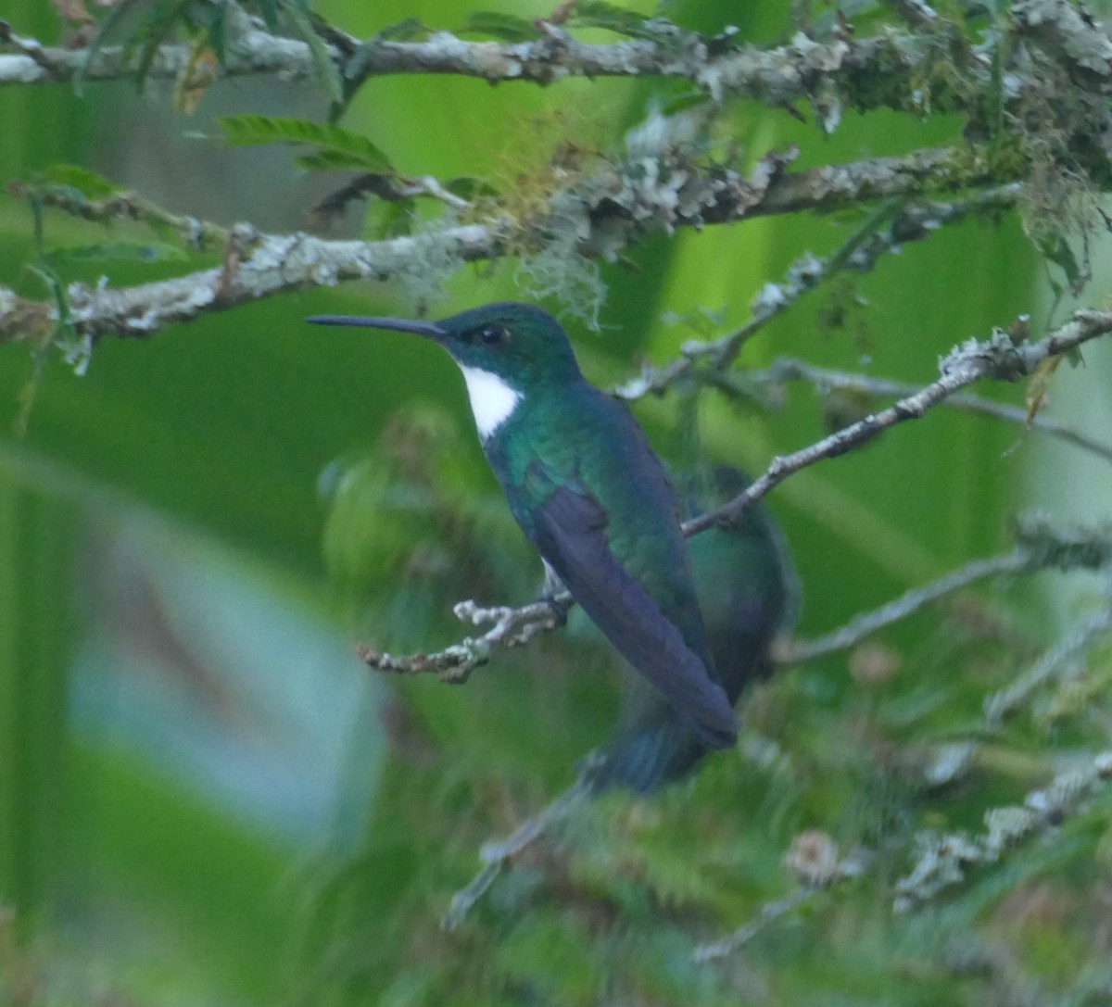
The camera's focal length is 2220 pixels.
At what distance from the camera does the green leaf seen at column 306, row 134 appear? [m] 0.342 meters
